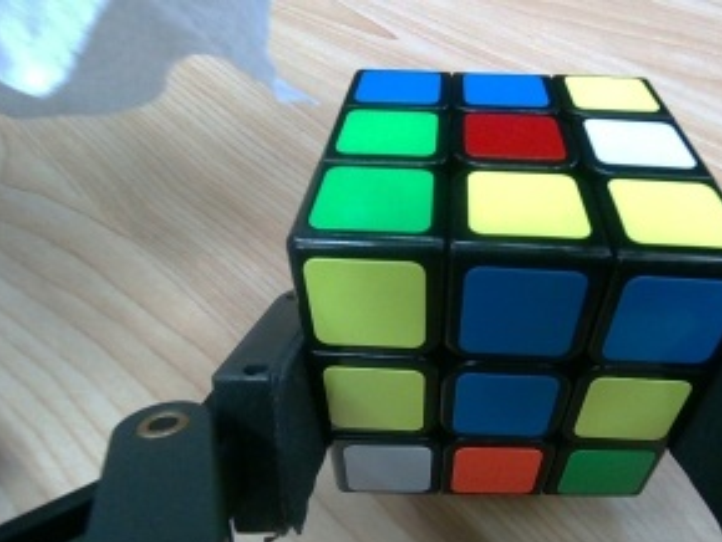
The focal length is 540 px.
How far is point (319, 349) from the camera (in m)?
0.069
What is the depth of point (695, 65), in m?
0.229
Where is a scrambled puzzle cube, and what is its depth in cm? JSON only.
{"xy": [531, 264], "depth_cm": 5.8}
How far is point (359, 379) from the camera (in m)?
0.072
